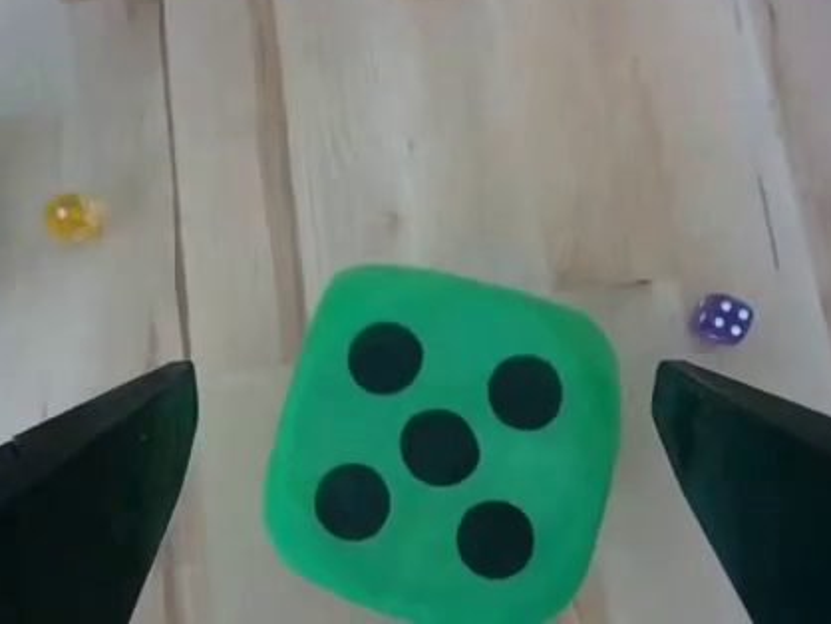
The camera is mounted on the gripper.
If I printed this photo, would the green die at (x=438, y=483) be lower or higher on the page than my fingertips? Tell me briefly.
The green die at (x=438, y=483) is lower in the photo.
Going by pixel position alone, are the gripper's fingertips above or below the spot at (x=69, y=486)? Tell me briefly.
In the photo, the gripper's fingertips are above the spot at (x=69, y=486).
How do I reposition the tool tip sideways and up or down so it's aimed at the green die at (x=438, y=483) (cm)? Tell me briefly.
About 0.5 centimeters to the right and 3.7 centimeters down.
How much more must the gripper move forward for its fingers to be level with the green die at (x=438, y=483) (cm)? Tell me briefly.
I'd say 2.1 centimeters.
